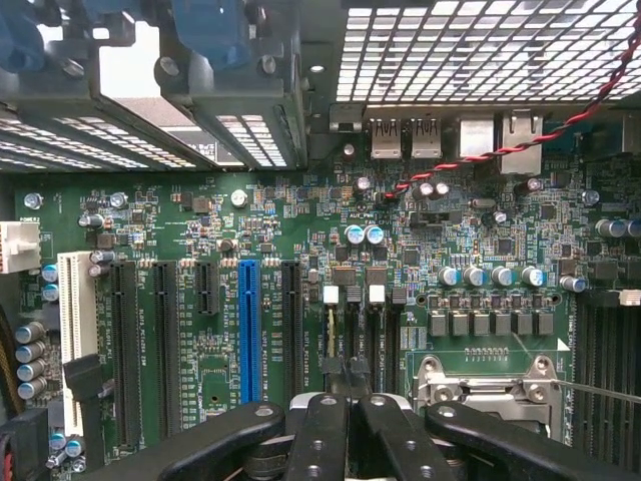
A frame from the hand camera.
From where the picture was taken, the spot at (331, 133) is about 0.17 m away.
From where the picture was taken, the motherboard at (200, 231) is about 0.19 m away.
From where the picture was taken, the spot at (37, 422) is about 0.19 m away.
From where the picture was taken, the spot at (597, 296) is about 0.18 m away.
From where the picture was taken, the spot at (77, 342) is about 0.18 m away.
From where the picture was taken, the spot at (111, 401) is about 0.20 m away.
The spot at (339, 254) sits 0.19 m from the camera.
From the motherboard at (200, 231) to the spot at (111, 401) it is 0.10 m.
